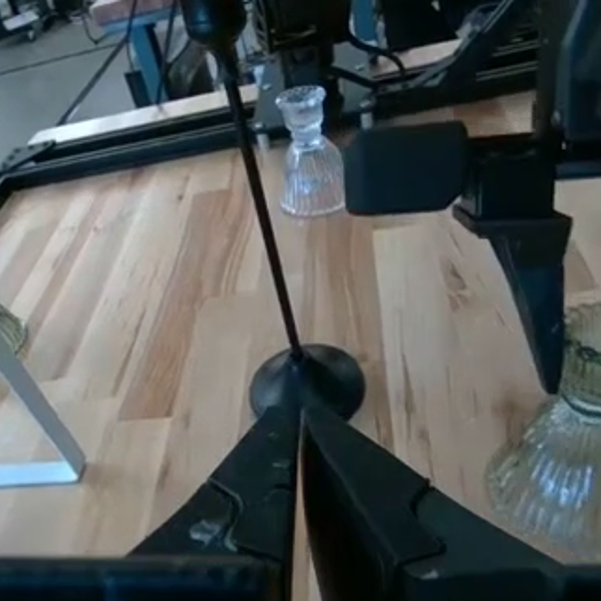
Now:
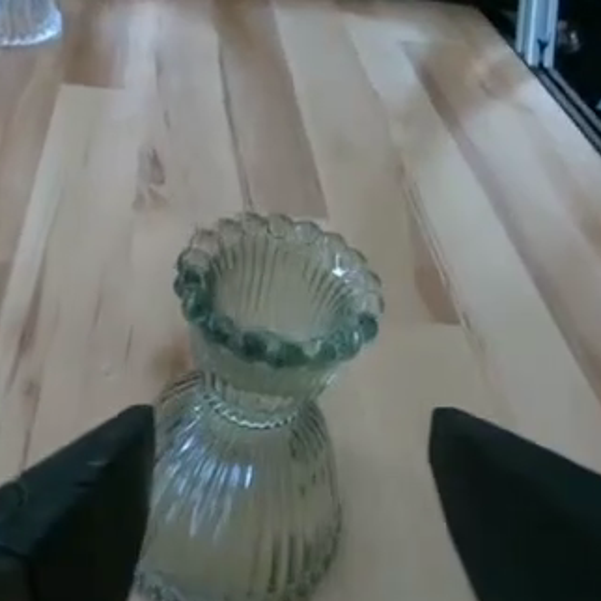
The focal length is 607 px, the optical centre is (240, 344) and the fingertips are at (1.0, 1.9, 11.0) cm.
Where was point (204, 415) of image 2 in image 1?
[553, 430]
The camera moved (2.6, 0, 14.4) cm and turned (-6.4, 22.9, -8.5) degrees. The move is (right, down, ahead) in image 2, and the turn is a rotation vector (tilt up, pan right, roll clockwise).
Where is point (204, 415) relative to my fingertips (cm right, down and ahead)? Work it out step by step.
In image 1: (553, 430)
Lens distortion: small
Corrected for the turn = (553, 430) rotated by (6.4, -22.9, 8.5) degrees = (276, 379)
Parallax in x = 276 - 204 = 72 px
Pixels from centre = 276 - 240 = 36 px
Depth = (focal length * move right - pixels from centre * move ahead) / parallax = (607 * 2.6 - 36 * 14.4) / 72 = (1578.2 - 518.4) / 72 = 1059.8 / 72 = 14.7 cm
Right of the camera = (x - centre x) * depth / focal length = (204 - 240) * 14.7 / 607 = -0.9 cm
Down from the camera = (y - centre y) * depth / focal length = (415 - 344) * 14.7 / 607 = 1.7 cm
From the fingertips = (right, down, depth) - fingertips = (-0.9, 1.7, 14.7) - (1.0, 1.9, 11.0) = (-1.9, -0.2, 3.7) cm
Between the fingers? no
